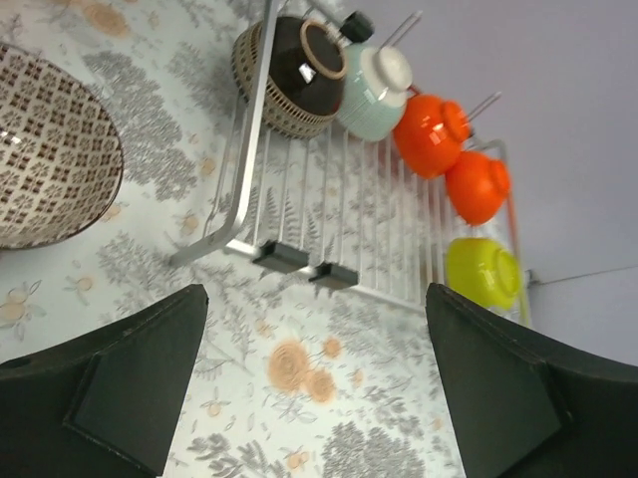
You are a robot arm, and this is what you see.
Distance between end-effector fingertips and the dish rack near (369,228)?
33.4cm
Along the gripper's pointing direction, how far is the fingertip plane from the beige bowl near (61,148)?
12.9cm
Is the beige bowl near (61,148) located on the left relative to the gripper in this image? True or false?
True
